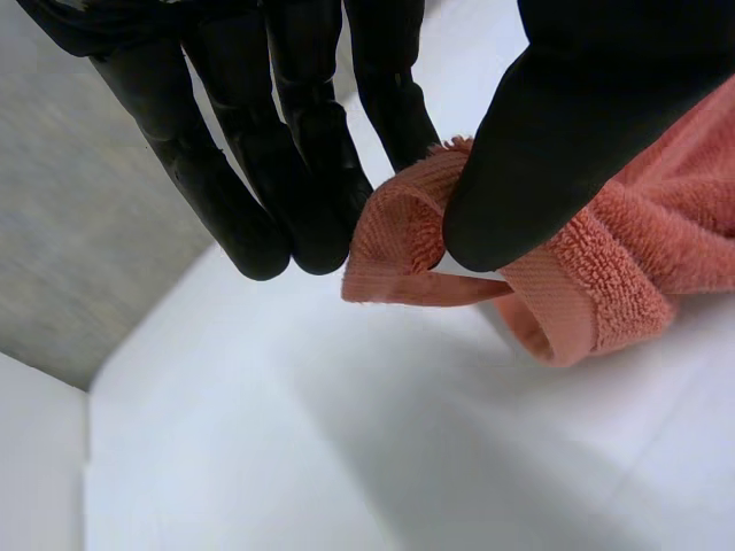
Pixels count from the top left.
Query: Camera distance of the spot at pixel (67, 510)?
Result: 371 millimetres
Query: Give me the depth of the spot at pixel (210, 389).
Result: 382 millimetres
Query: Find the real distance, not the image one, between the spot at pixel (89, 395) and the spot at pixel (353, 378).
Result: 423 millimetres
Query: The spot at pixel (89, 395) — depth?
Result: 544 millimetres
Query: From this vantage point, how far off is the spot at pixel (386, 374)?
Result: 276 millimetres
